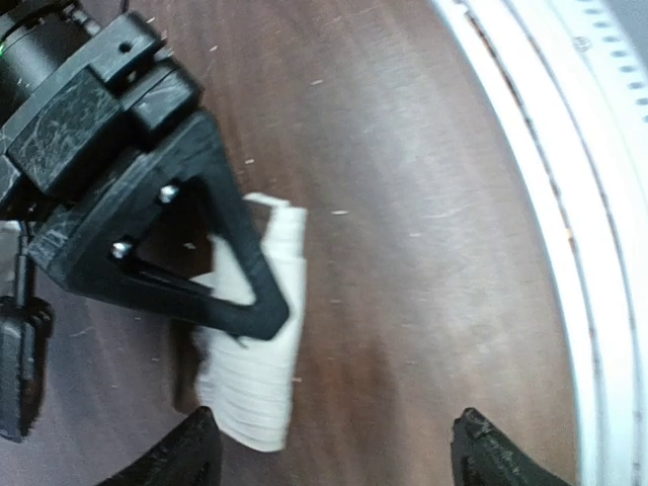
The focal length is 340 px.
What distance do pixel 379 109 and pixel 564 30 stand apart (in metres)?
0.130

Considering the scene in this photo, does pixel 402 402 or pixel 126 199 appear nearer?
pixel 126 199

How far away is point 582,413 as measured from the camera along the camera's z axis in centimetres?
13.2

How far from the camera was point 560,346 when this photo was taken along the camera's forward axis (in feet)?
0.445

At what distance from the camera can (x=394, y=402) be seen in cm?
14.1

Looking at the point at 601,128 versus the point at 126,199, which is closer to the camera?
the point at 126,199

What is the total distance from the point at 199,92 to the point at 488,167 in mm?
124

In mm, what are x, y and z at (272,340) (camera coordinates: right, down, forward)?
(-23, 33, 125)

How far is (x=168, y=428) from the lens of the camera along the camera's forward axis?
0.148 m

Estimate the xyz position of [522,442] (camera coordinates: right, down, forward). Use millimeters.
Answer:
(95, 95, 135)

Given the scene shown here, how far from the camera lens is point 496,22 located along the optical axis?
14.3 centimetres

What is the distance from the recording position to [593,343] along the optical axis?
0.133 m

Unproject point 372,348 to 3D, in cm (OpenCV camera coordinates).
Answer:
(1.7, 4.1, 14.2)

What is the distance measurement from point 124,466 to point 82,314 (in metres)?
0.094

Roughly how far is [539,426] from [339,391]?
104mm

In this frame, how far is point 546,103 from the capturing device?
0.457 feet

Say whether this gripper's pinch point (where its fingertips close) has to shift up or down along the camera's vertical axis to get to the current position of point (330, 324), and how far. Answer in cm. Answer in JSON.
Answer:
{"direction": "up", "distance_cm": 2.2}

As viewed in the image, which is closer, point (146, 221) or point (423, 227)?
point (146, 221)

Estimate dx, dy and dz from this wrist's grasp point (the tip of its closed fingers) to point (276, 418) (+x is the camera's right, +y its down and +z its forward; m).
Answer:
(-0.023, 0.013, 0.031)

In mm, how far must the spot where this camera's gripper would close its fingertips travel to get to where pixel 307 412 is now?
55

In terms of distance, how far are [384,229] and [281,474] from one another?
12.8 centimetres

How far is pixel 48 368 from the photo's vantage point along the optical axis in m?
0.155

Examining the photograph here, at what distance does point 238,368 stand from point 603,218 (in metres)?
0.184

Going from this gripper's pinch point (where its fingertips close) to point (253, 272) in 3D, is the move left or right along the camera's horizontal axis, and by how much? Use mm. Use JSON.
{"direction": "left", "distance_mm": 28}

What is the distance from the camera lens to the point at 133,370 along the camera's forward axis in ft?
0.492
